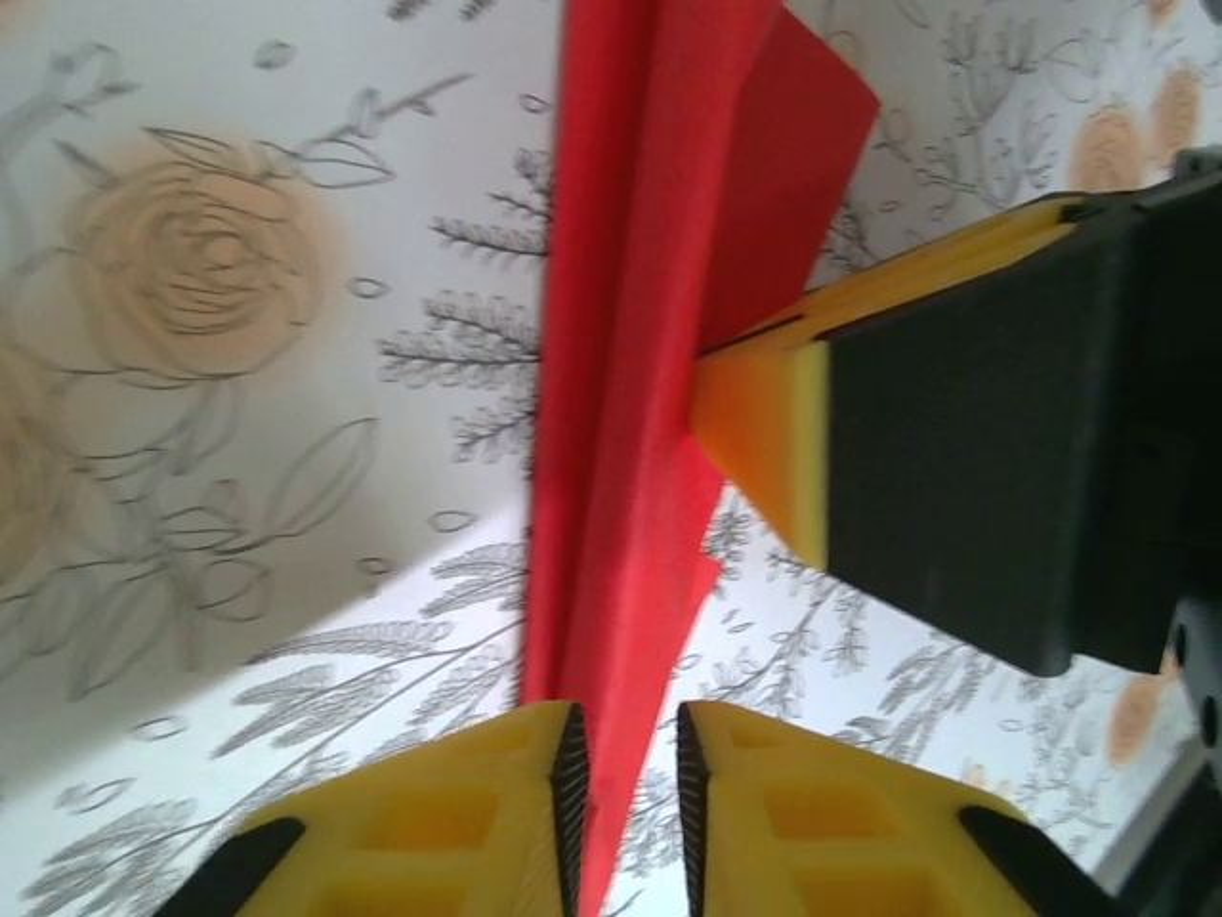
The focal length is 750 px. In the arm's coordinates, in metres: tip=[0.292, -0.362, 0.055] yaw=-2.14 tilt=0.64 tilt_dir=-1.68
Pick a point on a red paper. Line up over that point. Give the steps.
Red paper: pixel (715, 125)
Where the gripper would land: (503, 632)
Error right in the image ≈ 0.036 m
Error up in the image ≈ 0.081 m
Image right, in the arm's axes = (cos(yaw), sin(yaw)) = (cos(-2.14), sin(-2.14)) = (-0.539, -0.842)
Image up, in the arm's axes = (-sin(yaw), cos(yaw)) = (0.842, -0.539)
Move = error right × image right + error up × image up = 0.036 × (-0.539, -0.842) + 0.081 × (0.842, -0.539) = (0.049, -0.074) m
New position = tip + move = (0.292, -0.362) + (0.049, -0.074) = (0.341, -0.436) m
Length of the move = √(0.049² + (-0.074)²) = 0.089 m
Already lined up (within 0.02 m)? 0.089 ≥ 0.02, so no
